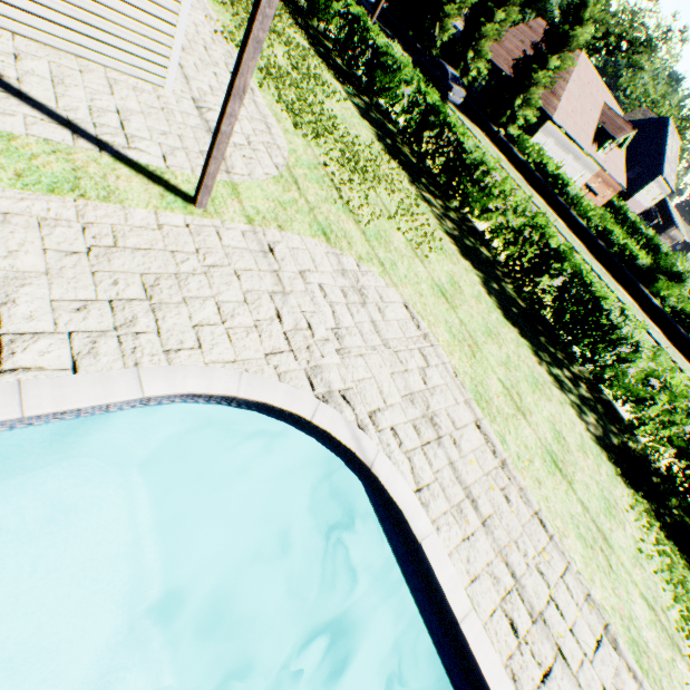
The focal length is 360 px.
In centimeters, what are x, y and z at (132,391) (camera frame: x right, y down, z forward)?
(-196, 43, 329)

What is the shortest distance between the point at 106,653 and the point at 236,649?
163 centimetres

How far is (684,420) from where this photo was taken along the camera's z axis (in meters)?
8.59

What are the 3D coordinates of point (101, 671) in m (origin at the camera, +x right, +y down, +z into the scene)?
(-2.85, 3.83, 4.22)

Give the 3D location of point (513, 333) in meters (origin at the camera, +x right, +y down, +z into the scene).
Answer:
(4.21, -0.28, 8.92)

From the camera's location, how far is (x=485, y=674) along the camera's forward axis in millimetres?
3610

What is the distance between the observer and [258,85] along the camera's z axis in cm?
899

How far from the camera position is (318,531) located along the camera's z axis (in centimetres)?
552

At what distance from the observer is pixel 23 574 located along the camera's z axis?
14.1 ft

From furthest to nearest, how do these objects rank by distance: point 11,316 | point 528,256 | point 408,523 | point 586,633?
point 528,256, point 586,633, point 408,523, point 11,316

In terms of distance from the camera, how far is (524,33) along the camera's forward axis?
30766 millimetres

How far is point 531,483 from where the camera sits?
5874 millimetres

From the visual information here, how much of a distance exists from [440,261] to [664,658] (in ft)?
26.3

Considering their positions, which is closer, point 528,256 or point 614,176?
point 528,256

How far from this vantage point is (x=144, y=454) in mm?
4790

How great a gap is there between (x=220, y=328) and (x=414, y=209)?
769cm

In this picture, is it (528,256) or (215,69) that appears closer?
(215,69)

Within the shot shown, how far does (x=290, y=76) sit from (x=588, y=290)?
33.9ft

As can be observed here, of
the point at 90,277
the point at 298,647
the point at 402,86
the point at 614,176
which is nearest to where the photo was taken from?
the point at 90,277

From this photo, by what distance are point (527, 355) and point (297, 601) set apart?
7.13 m

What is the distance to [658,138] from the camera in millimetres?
45439

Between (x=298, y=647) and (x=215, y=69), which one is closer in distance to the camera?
(x=298, y=647)

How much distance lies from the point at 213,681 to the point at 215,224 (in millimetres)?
6214
